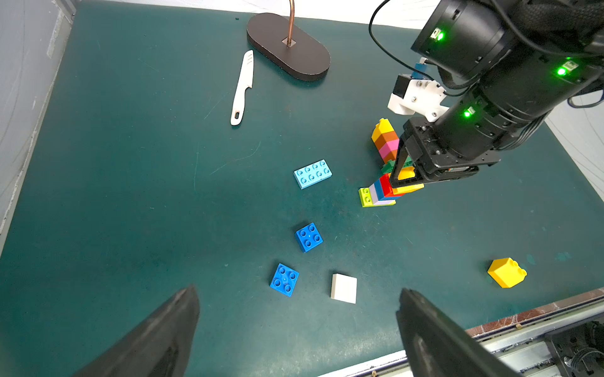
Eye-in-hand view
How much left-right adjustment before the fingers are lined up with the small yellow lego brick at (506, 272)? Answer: 343 mm right.
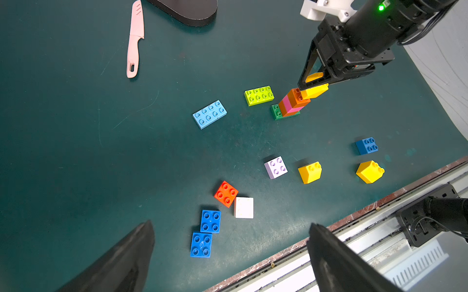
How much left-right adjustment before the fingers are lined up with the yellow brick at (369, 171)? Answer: 289 mm right.
